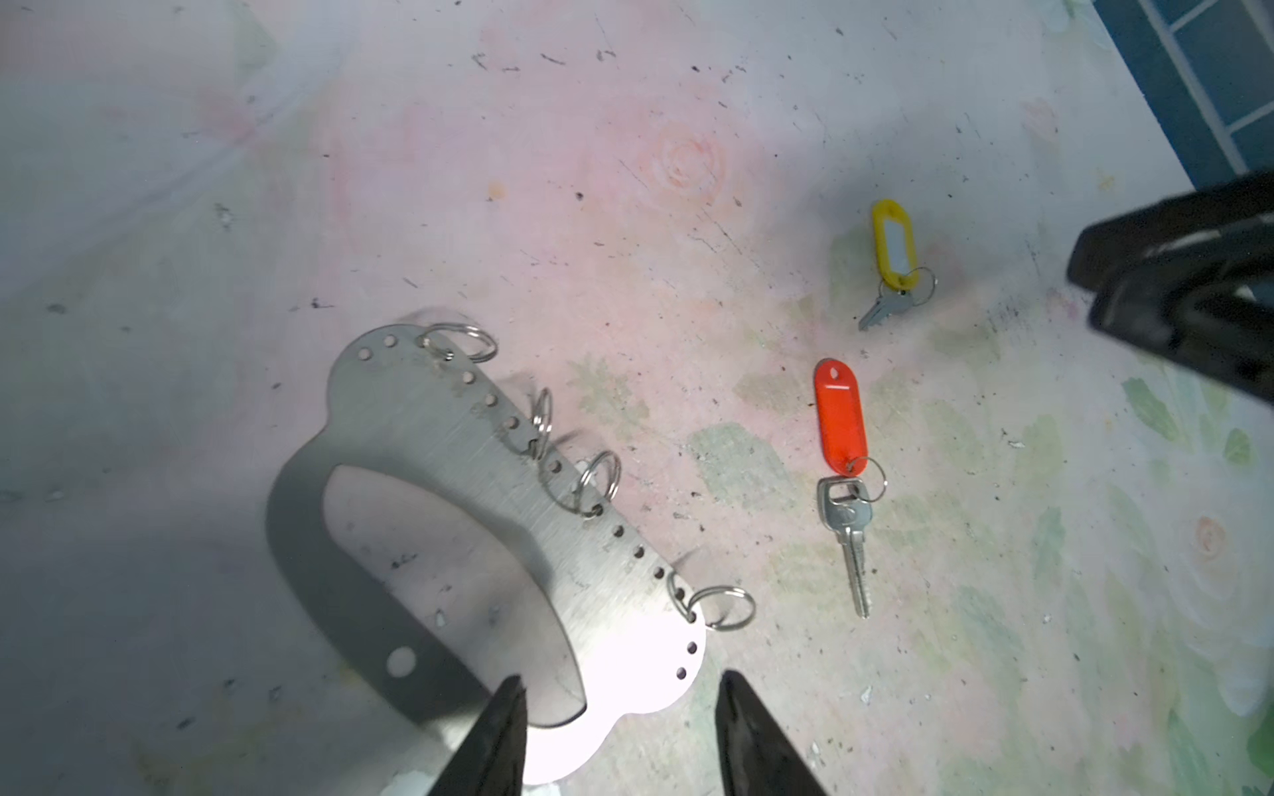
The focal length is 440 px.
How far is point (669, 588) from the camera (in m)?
0.158
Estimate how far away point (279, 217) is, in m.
0.144
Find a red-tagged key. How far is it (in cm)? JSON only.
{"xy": [843, 429], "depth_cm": 19.2}
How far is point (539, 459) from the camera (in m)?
0.152
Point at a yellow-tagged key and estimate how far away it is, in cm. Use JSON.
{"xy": [896, 244], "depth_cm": 22.7}
